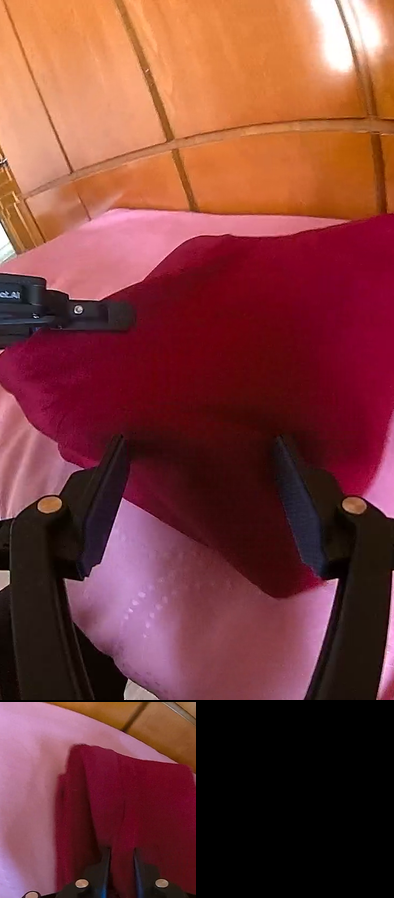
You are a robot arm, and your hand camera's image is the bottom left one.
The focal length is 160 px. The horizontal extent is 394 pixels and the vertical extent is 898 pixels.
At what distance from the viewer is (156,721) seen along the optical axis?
454mm

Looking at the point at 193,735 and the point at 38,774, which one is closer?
the point at 38,774

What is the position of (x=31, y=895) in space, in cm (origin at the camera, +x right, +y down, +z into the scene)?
(-3.5, 4.7, 6.8)

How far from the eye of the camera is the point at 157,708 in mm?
417

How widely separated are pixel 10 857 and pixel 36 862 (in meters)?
0.031

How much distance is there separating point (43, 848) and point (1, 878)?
6.3 centimetres

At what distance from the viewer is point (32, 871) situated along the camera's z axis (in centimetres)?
15.7

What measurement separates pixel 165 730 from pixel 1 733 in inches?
18.47

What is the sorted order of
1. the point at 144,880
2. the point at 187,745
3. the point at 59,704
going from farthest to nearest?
the point at 187,745 → the point at 59,704 → the point at 144,880

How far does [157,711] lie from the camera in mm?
425

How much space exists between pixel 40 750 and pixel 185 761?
1.780ft

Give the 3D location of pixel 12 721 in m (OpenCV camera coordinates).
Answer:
(-0.180, -0.161, 0.274)

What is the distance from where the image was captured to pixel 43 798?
0.214 metres

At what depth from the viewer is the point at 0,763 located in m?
0.211

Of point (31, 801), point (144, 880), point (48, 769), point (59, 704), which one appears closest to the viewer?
point (144, 880)

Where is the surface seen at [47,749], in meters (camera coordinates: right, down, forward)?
(-0.090, -0.088, 0.268)

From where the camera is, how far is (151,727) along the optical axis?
473 mm

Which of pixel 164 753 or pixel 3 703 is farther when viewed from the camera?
pixel 164 753

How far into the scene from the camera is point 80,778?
170 millimetres

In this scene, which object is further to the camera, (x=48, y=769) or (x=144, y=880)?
(x=48, y=769)

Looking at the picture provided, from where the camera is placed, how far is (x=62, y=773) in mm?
253

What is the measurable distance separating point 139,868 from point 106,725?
417mm

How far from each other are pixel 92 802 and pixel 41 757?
0.153 metres
